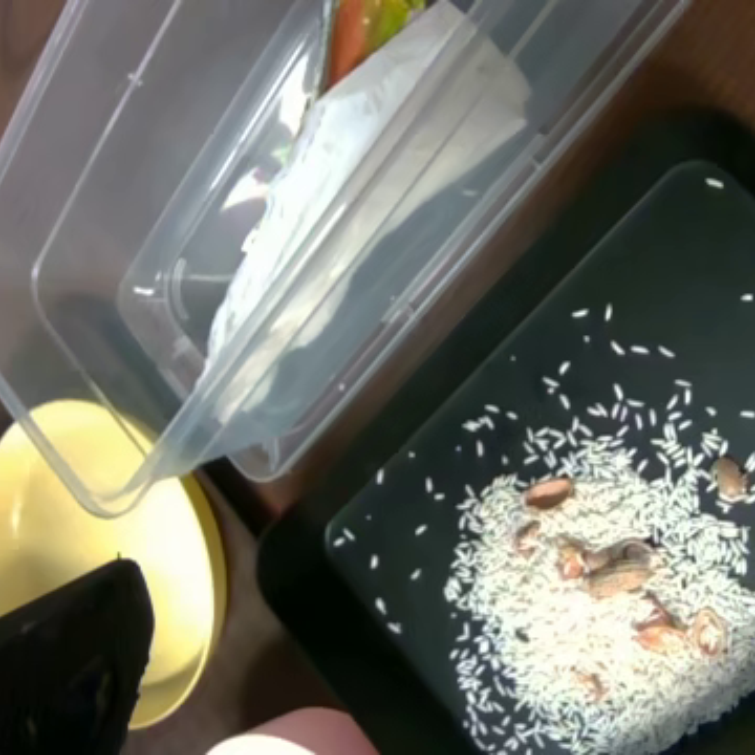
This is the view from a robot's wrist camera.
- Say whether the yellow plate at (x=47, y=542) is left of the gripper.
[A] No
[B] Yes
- B
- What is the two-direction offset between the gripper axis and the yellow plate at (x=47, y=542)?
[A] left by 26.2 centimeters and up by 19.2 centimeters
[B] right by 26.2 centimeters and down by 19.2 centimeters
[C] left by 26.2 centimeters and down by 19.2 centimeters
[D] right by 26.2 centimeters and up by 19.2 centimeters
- C
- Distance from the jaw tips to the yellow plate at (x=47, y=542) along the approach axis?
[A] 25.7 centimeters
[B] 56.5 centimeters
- A
